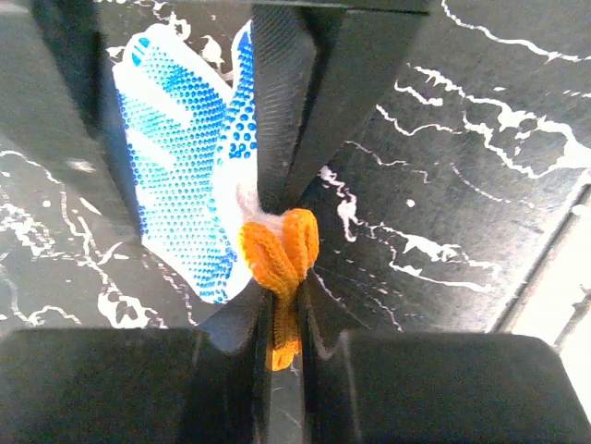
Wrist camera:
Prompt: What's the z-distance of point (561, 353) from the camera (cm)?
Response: 14.1 cm or so.

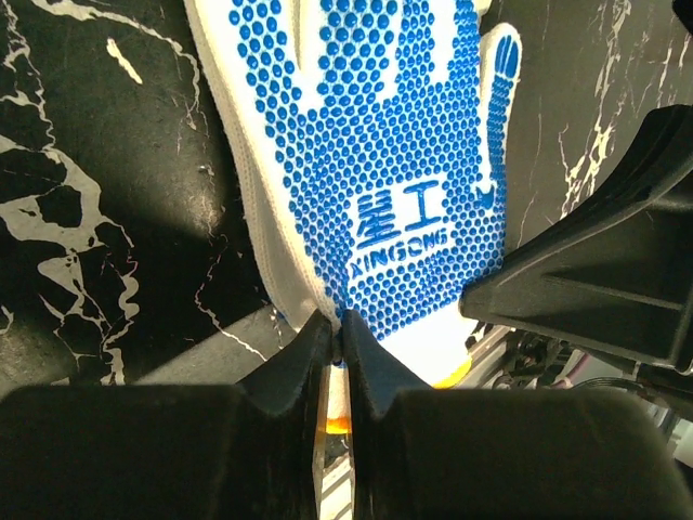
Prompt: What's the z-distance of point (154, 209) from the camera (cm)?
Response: 11.7 cm or so.

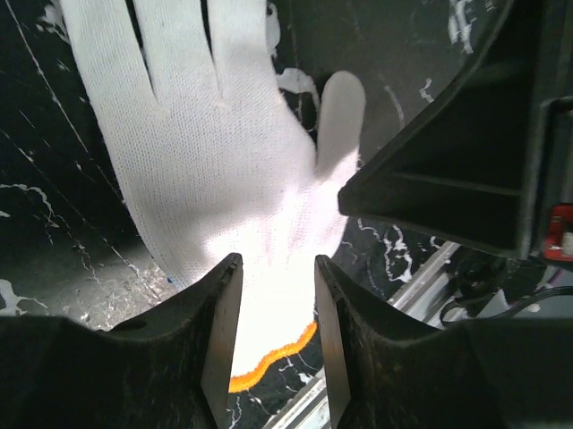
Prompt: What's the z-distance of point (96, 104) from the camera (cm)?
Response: 13.7 cm or so.

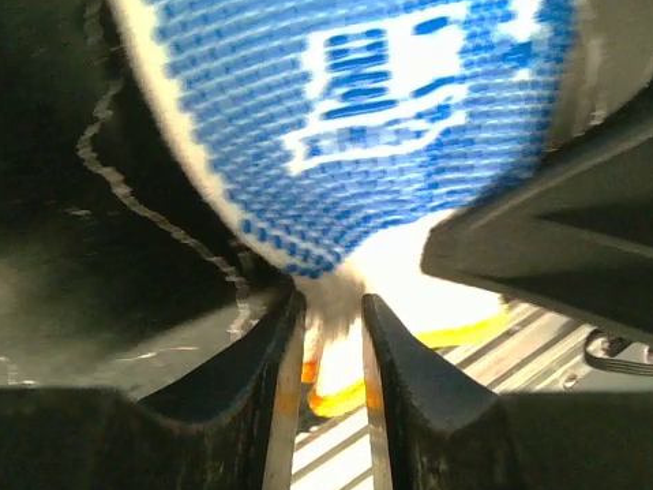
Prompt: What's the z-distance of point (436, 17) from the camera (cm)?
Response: 12.8 cm or so.

